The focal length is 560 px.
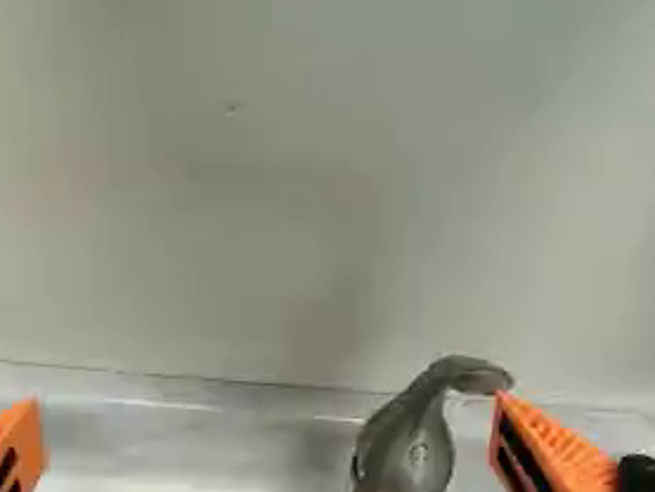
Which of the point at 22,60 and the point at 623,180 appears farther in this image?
the point at 623,180

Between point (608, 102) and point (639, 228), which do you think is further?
point (639, 228)

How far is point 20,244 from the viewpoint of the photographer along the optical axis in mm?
320

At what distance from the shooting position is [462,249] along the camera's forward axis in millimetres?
342

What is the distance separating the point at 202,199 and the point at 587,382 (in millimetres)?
302

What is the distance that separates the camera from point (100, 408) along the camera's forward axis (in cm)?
38.1

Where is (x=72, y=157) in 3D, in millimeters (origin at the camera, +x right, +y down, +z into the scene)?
(-134, -46, 288)

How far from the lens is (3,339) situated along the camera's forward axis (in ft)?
1.20

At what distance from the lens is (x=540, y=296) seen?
14.53 inches

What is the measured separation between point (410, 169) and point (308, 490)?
270 mm

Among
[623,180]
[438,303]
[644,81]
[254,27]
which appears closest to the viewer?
[254,27]

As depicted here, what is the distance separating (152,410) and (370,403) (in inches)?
6.15

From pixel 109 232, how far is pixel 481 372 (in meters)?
0.22

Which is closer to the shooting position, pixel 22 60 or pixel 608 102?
pixel 22 60

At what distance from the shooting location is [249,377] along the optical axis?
1.315 feet

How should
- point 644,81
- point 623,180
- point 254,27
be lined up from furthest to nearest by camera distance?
point 623,180 > point 644,81 > point 254,27

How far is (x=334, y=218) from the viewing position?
1.061 feet

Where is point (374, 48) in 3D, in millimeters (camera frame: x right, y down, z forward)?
(20, -88, 267)

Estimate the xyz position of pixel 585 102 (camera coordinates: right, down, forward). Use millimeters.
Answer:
(121, -67, 291)

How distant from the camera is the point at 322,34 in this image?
0.857 feet

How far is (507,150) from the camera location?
0.998 ft

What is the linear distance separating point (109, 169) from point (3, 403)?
0.20 meters

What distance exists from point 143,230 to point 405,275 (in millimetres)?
159
